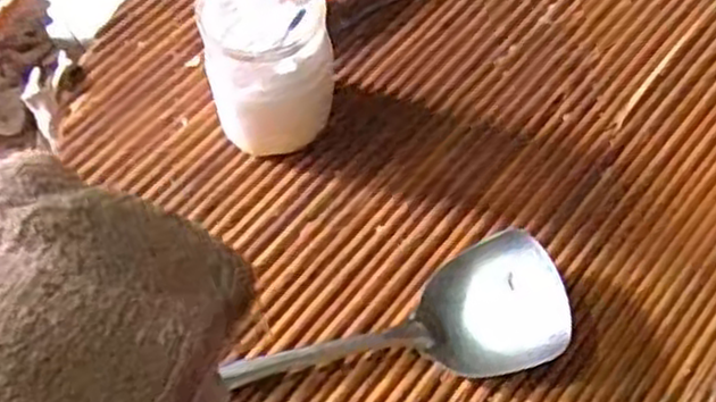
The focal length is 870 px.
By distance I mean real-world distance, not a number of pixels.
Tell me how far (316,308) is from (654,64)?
33.7 centimetres

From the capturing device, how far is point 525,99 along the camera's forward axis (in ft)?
2.204

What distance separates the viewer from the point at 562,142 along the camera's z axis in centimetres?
65.1

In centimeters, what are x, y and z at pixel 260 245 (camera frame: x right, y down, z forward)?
(-6.7, 3.2, 60.8)

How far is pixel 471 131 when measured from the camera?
65.9cm

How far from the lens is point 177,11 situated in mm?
701

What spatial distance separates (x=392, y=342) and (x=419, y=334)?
0.019 metres

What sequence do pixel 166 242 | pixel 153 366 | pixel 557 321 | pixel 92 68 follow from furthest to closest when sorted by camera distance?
pixel 92 68, pixel 557 321, pixel 166 242, pixel 153 366

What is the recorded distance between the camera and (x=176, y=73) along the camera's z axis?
68.4 cm

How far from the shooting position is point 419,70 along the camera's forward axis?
26.93 inches

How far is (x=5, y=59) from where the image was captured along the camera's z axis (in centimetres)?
71.0

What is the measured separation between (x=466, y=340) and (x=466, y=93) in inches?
8.24

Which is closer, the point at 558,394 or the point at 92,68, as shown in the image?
the point at 558,394

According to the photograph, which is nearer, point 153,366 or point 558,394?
point 153,366

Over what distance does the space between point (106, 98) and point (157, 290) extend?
381mm

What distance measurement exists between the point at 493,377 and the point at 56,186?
0.317 meters

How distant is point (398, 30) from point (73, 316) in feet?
1.448

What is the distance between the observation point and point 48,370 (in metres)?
0.299

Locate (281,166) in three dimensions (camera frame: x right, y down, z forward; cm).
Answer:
(-5.5, -2.5, 63.9)

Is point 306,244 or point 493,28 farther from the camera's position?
point 493,28

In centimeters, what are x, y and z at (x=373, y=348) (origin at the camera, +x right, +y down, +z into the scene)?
(1.0, 9.7, 56.6)

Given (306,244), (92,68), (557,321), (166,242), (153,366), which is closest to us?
(153,366)

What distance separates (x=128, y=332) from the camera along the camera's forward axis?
0.315 meters
